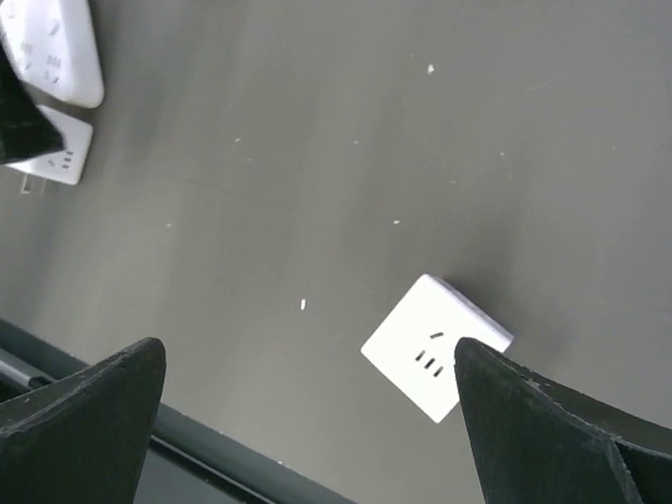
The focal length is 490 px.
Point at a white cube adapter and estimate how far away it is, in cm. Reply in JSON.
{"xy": [413, 345], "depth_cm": 26.8}
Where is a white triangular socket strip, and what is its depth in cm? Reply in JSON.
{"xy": [42, 19], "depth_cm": 43.1}
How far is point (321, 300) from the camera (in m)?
0.354
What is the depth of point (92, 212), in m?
0.448
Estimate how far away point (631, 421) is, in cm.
8.6
